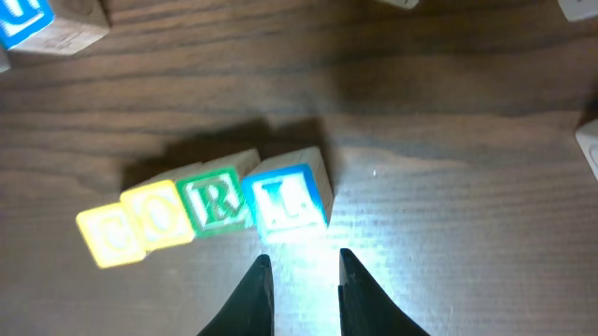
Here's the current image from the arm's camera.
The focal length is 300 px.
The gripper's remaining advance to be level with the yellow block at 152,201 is 0.045 m.
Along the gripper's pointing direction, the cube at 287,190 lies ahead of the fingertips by 0.035 m.
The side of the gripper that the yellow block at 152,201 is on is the left.
